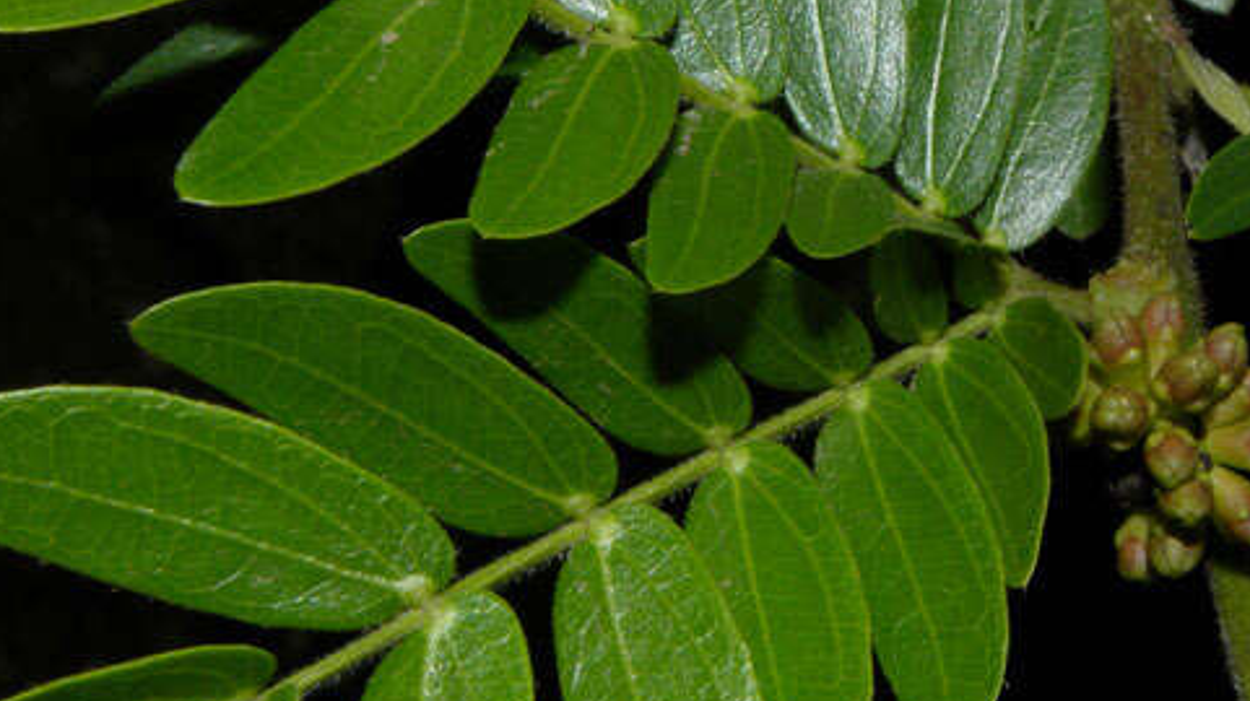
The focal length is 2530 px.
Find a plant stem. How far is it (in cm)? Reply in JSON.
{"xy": [1142, 71], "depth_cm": 14.1}
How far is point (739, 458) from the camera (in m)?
0.124
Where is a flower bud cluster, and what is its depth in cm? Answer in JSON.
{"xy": [1178, 424], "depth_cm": 13.6}
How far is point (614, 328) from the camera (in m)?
0.123
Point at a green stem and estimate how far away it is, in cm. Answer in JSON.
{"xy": [632, 497], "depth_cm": 12.2}
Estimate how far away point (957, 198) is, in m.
0.126
